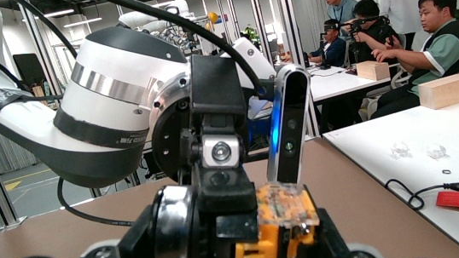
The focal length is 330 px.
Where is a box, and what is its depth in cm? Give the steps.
Position in the image: (451, 90)
Endpoints: (450, 76), (457, 102)
Size in pixels = sqrt((457 - 450)**2 + (102 - 76)**2) = 27 px
Real size ~ 11.0 cm
Depth = focal length * real size / size in pixels = 330 * 11.0 / 27 = 134.4 cm
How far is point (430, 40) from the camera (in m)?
2.115
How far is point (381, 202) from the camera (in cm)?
79.3
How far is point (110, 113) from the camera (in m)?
0.300
